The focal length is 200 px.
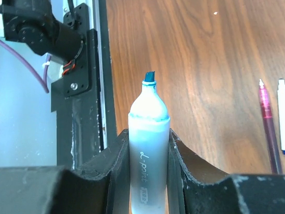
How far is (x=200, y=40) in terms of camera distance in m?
0.292

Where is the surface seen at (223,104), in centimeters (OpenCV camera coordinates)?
(10.5, -0.3, 25.8)

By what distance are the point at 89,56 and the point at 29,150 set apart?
24.9 centimetres

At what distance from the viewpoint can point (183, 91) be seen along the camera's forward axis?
29.1cm

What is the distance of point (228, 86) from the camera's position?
259 millimetres

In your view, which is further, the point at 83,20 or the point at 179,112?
the point at 83,20

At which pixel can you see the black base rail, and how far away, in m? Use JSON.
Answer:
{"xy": [82, 84], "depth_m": 0.392}

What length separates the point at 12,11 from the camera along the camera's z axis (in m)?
0.286

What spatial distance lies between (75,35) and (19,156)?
300mm

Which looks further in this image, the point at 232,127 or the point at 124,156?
the point at 232,127

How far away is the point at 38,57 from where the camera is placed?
513 millimetres

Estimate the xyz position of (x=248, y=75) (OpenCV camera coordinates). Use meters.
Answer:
(0.133, -0.039, 0.248)

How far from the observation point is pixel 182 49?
30.5cm

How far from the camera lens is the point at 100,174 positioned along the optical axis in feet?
0.228

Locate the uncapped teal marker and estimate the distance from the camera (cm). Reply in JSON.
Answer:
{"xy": [147, 153], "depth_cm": 11.3}

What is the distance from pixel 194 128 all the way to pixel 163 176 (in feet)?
0.534

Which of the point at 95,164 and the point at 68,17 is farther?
the point at 68,17

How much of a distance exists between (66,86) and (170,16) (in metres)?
0.241

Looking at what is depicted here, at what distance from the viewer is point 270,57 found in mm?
238
